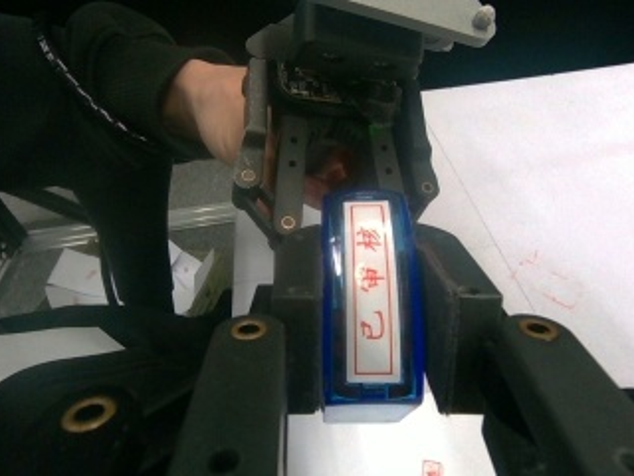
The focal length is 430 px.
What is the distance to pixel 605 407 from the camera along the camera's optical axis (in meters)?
0.053

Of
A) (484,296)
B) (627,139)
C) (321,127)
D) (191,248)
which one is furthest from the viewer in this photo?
(191,248)

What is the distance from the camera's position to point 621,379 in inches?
9.43

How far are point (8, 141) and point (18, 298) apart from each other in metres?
1.231

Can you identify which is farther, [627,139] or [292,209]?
[627,139]

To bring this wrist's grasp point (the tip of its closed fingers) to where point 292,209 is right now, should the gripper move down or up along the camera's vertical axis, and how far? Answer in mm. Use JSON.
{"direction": "up", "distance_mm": 19}

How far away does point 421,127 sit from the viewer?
7.17 inches

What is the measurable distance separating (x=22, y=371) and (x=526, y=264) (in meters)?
0.334

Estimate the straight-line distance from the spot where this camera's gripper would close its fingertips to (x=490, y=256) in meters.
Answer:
0.231

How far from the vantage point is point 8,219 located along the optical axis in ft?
4.619

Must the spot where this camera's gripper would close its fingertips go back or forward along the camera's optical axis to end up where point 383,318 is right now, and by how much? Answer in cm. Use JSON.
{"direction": "back", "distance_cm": 2.5}

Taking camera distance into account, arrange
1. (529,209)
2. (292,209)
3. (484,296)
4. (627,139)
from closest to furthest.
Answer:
(484,296), (292,209), (529,209), (627,139)

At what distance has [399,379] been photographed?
8.5cm

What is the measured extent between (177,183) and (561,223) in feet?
4.484

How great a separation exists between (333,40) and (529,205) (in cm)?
26.5

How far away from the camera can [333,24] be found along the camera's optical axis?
0.148m

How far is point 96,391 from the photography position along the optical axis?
6.1 centimetres

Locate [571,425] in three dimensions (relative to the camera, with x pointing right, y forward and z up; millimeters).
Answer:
(31, 51, -23)

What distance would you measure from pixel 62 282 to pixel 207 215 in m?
0.442

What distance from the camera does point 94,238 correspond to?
142.8cm

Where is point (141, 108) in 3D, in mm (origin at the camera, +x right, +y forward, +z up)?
(-105, 258, 78)

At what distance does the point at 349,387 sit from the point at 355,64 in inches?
4.84

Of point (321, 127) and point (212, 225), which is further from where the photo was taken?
point (212, 225)

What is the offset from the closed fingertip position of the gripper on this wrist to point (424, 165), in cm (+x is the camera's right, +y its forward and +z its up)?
(3.4, 6.7, 3.9)

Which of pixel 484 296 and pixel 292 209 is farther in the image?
pixel 292 209

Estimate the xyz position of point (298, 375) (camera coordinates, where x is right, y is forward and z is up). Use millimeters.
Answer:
(-3, 80, -26)

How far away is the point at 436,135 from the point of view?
42.8 cm
